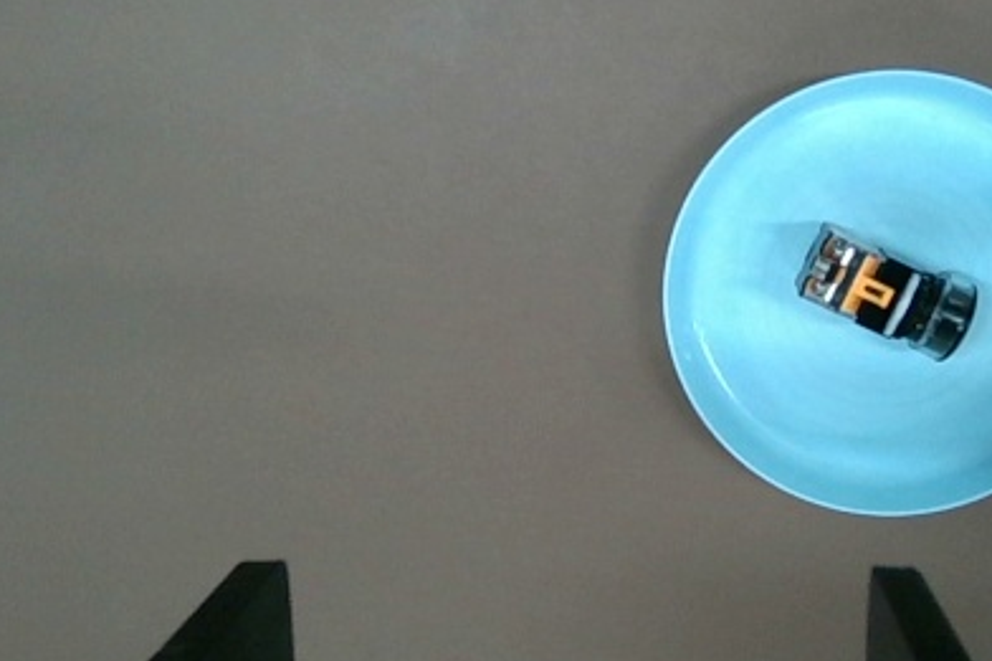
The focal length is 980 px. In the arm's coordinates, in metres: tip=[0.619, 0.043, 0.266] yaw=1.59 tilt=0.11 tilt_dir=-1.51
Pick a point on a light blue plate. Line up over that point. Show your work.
Light blue plate: at (927, 163)
Spot straight below the gripper: (686, 338)
Error right in the picture: about 0.100 m
Error up in the picture: about 0.072 m
Picture right, in the arm's axes = (cos(yaw), sin(yaw)) = (cos(1.59), sin(1.59)) = (-0.019, 1.000)
Picture up, in the arm's axes = (-sin(yaw), cos(yaw)) = (-1.000, -0.019)
Move = error right * picture right + error up * picture up = 0.100 * (-0.019, 1.000) + 0.072 * (-1.000, -0.019) = (-0.074, 0.099) m
Target = tip + move = (0.619, 0.043) + (-0.074, 0.099) = (0.545, 0.142) m
Distance to move = sqrt((-0.074)^2 + 0.099^2) = 0.124 m
Lined up before the move (within 0.02 m)? 0.124 >= 0.02, so no
